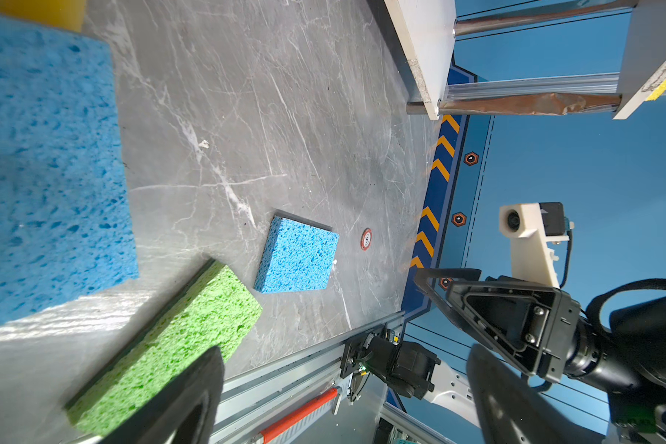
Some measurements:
1. Lateral offset, tool tip to the pale sponge at (211, 316)? Give it in cm. Reply in plain English.
My estimate is 10.7 cm to the left.
2. wrist cam says up or down from the tool axis for the blue rectangular sponge at (67, 245)? Reply in plain English.
The answer is up.
3. How much left-right adjustment before the fingers are lined up with the blue rectangular sponge at (67, 245)? Give it in cm. Reply in plain English.
My estimate is 13.4 cm to the left.
4. Give the along-axis distance from the fingertip plane to the blue rectangular sponge at (67, 245). Give it in cm. Reply in plain English.
4.2 cm from the fingertips.
